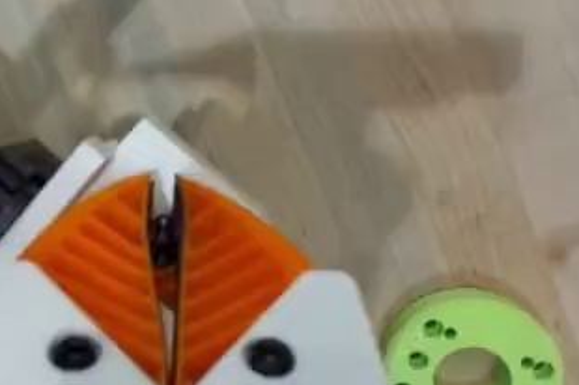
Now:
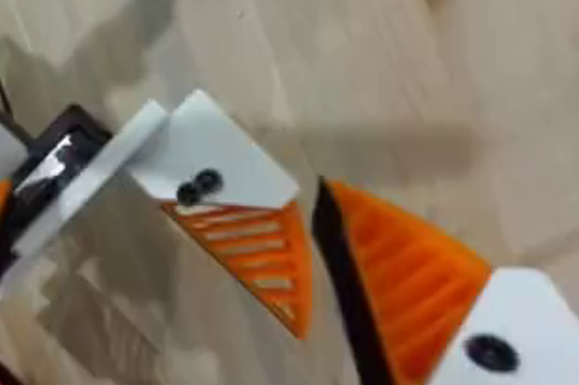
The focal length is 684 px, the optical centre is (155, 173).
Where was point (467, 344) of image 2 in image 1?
on the gripper
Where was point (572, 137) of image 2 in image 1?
out of view
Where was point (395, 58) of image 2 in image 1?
[395, 23]
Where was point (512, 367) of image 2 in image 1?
on the gripper
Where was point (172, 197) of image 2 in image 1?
hidden
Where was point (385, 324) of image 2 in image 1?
on the gripper
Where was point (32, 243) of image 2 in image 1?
out of view
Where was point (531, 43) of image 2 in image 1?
out of view
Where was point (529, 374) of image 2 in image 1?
on the gripper
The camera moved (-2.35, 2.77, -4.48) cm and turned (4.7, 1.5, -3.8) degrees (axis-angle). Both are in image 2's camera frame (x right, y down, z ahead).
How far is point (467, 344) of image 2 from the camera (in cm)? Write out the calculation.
In image 1: it moves with the camera, so can't triangulate
Depth by eye ≈ 12.0 cm
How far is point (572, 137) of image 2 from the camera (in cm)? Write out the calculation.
In image 1: out of view, so can't triangulate
Depth by eye ≈ 38.8 cm
